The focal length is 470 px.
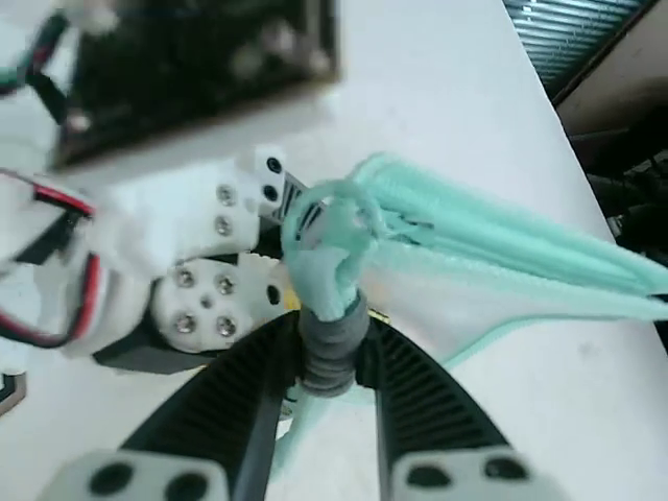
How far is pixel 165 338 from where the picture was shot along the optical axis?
11.2 cm

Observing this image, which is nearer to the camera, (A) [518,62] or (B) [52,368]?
(B) [52,368]

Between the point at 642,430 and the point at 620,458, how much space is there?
3.9 centimetres

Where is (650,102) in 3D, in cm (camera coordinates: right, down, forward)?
(84.0, -40.7, 129.4)

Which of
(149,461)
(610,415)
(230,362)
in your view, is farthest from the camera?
(610,415)

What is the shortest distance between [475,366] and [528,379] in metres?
0.051

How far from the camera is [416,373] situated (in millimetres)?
108

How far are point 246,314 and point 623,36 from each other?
1210mm

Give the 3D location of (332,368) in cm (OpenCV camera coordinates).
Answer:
(-0.3, 3.1, 12.3)

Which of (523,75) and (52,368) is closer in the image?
(52,368)

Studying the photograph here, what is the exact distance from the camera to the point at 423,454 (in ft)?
0.268

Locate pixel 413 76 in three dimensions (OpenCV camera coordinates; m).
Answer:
(0.064, -0.163, 0.442)

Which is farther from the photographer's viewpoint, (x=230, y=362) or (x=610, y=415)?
(x=610, y=415)

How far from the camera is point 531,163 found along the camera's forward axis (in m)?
0.466

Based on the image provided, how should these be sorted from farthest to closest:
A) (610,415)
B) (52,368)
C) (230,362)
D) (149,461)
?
(610,415), (52,368), (230,362), (149,461)

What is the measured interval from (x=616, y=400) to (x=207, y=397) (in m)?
0.415

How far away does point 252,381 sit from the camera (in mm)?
102

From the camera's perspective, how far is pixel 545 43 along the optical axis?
1.046 metres

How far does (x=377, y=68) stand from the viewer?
426 mm

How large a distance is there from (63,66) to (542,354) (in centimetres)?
41.4

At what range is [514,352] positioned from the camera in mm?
379

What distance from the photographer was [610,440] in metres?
0.387

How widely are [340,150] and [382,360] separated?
0.287 meters
